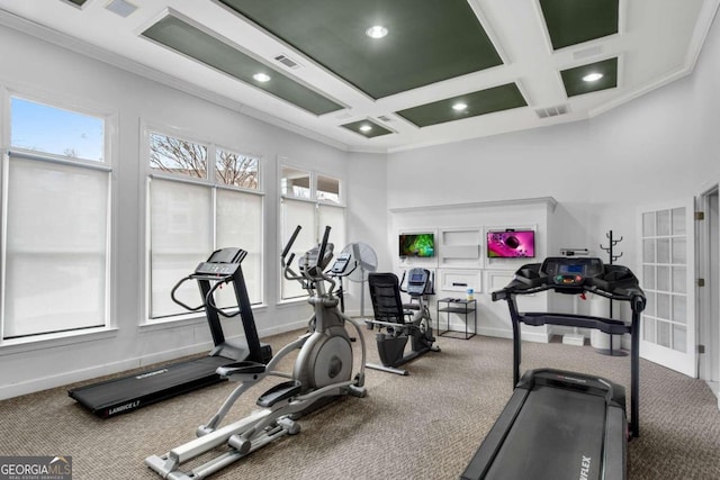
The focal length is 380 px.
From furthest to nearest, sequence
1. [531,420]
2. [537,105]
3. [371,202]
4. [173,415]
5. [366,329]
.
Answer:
[371,202], [366,329], [537,105], [173,415], [531,420]

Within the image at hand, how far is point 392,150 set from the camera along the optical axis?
26.8 feet

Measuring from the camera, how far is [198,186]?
5.34m

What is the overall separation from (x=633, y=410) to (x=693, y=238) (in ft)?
8.33

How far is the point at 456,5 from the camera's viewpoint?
3459 mm

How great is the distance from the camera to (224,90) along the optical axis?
532 centimetres

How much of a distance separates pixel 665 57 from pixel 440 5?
2.99 meters

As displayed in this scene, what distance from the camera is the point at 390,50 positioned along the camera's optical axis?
4.22 meters

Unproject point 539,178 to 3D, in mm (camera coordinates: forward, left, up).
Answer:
(6656, -3182, 1097)

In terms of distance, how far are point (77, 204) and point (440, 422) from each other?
438 centimetres

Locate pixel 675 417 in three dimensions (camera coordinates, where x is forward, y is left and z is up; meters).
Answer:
(3.24, -2.72, -1.53)

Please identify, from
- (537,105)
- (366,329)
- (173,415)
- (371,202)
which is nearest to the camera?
(173,415)

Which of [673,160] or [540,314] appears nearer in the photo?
[540,314]

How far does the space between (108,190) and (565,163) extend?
6.80 metres

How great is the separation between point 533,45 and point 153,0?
12.7 feet

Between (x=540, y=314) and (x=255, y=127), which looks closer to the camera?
(x=540, y=314)

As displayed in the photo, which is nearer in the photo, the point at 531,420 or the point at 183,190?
the point at 531,420

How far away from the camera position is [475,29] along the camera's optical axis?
3.84 m

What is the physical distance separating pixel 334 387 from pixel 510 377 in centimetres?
214

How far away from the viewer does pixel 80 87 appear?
13.6ft

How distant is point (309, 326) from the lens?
12.0ft

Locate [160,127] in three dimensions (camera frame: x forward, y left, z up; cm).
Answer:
(485, 258, 145)

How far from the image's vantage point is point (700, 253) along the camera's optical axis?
4.23 metres
